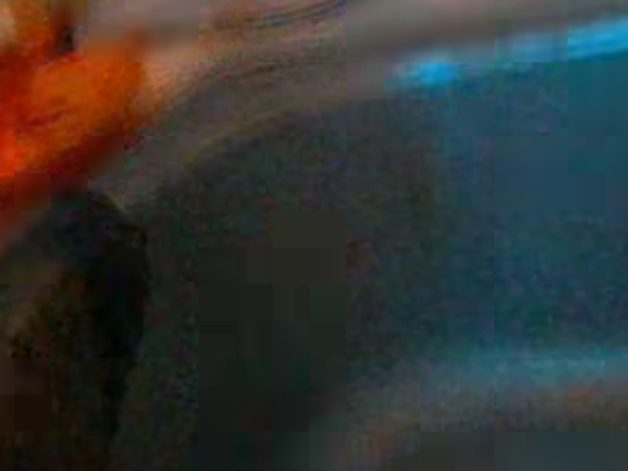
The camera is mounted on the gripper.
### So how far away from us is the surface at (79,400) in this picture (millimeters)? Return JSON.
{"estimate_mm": 80}

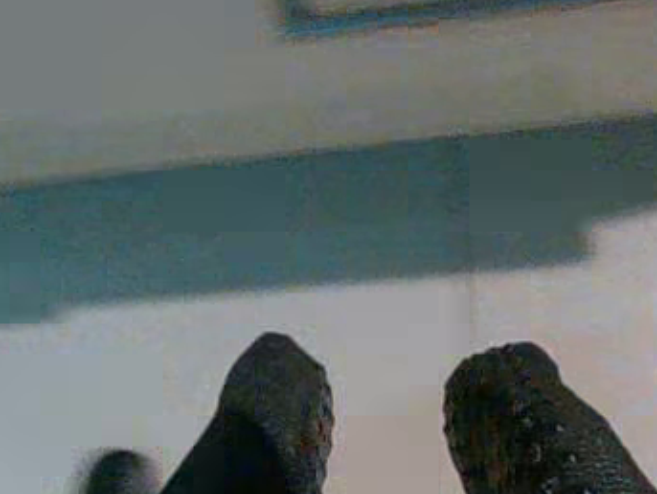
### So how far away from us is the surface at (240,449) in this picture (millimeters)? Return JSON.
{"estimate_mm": 72}

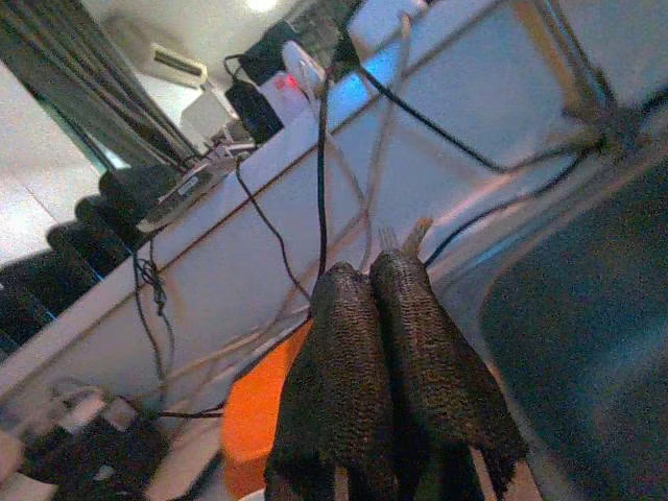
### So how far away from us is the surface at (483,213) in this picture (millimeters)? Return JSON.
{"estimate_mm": 488}

